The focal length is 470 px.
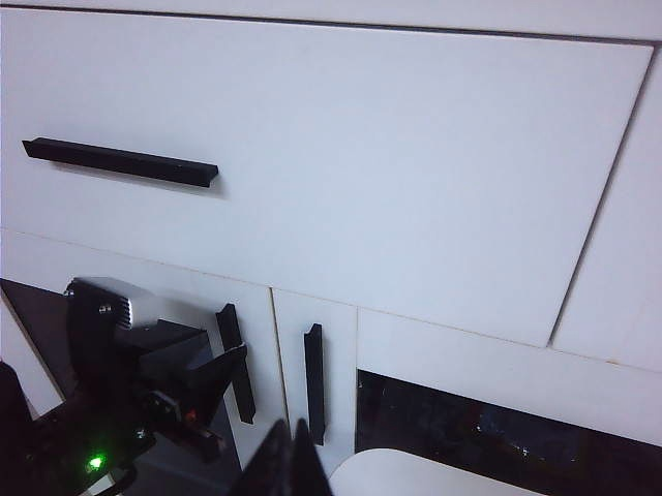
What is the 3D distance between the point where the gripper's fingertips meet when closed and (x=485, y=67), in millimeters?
190

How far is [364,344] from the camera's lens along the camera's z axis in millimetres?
365

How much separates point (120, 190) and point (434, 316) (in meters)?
0.24

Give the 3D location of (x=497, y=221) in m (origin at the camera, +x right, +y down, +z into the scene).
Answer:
(0.090, -0.014, 0.266)

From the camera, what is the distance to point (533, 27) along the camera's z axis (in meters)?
0.20

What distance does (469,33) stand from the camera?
0.21 metres

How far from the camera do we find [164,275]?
15.23 inches

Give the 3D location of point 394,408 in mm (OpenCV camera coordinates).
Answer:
(50, 140, 407)

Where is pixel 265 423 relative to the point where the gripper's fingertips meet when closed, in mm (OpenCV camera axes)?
(-64, 144, 387)

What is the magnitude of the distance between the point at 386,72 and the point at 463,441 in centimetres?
31.7

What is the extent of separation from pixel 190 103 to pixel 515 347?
0.857 ft

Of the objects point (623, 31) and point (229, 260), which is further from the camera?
point (229, 260)

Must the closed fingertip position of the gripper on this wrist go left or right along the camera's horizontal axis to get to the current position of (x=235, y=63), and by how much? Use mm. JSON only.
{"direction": "left", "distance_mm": 46}

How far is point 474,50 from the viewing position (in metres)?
0.22

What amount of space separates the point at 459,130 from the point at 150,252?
258 mm

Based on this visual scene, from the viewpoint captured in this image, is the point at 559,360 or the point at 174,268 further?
the point at 174,268

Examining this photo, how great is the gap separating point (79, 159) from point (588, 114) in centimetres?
30.4

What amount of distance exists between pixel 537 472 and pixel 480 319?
180mm

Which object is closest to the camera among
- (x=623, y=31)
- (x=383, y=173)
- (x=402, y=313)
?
(x=623, y=31)

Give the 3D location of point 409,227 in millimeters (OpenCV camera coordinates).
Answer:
(44, -11, 286)

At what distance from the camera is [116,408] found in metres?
0.30

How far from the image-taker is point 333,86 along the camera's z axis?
0.25 m

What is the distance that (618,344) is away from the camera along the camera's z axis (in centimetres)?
29.3

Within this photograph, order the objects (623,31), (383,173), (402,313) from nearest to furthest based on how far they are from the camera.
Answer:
1. (623,31)
2. (383,173)
3. (402,313)

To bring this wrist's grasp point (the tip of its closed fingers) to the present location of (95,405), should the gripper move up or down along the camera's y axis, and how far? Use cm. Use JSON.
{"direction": "down", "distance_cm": 6.4}

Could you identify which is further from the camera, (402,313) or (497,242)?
(402,313)

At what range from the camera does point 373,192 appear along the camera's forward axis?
0.912 ft
